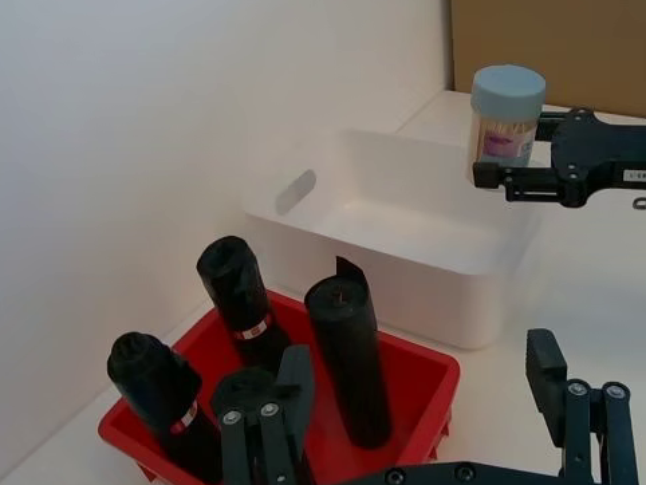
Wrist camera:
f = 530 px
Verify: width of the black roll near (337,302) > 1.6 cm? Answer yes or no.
Yes.
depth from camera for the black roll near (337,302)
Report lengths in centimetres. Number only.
37
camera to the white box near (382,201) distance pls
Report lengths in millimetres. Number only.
709
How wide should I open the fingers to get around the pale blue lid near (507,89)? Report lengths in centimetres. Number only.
5
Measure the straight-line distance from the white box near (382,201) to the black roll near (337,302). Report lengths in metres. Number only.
0.35
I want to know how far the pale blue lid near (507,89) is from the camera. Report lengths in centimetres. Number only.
36
